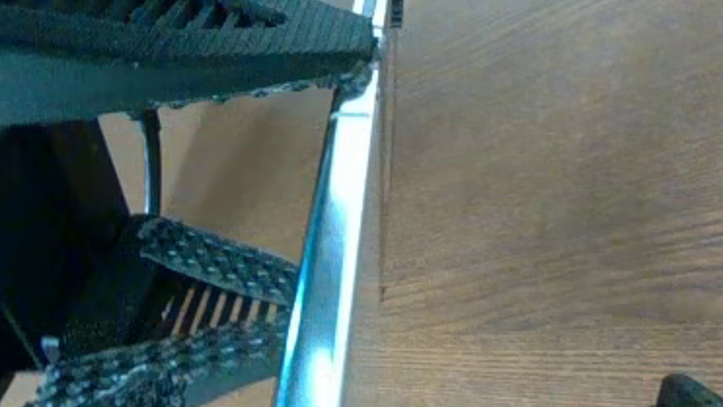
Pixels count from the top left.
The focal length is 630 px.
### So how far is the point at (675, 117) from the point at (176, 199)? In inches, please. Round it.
29 inches

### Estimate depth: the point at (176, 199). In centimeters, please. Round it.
88 centimeters

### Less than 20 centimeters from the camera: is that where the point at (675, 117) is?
No

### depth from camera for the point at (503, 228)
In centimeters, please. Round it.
32 centimeters

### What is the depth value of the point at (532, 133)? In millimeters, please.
332 millimeters

